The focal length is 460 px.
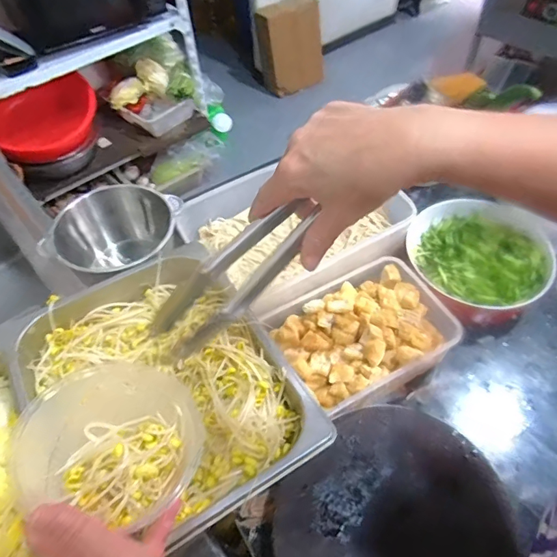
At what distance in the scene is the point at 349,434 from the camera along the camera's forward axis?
52.0 centimetres

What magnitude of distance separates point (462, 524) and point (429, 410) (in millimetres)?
136

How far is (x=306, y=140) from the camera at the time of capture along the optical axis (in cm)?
30.1

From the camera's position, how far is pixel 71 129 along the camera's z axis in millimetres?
1775

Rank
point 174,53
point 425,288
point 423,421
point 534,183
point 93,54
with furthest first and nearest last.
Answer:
point 174,53 → point 93,54 → point 425,288 → point 423,421 → point 534,183

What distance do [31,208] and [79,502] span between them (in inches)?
25.08

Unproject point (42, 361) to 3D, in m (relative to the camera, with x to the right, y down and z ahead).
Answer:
(-0.277, 0.097, 0.539)

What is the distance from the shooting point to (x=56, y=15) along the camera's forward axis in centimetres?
148.3

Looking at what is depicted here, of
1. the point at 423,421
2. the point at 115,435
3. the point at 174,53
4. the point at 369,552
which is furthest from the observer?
the point at 174,53

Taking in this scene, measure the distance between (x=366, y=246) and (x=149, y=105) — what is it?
1541 mm

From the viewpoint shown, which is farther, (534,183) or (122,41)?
(122,41)

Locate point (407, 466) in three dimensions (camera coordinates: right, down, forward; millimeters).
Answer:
(142, 207, 502)

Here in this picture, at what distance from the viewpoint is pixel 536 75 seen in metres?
2.115

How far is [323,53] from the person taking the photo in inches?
97.60

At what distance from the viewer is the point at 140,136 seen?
1.848 meters

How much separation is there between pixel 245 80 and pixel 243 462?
251.7cm

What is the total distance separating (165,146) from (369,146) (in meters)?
1.735

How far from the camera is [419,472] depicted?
499mm

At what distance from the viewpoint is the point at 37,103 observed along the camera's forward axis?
170.8cm

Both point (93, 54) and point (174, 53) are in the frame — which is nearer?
point (93, 54)

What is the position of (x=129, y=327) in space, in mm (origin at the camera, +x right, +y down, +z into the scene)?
(-188, 62, 577)

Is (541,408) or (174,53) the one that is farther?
(174,53)

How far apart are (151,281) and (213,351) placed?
5.71 inches
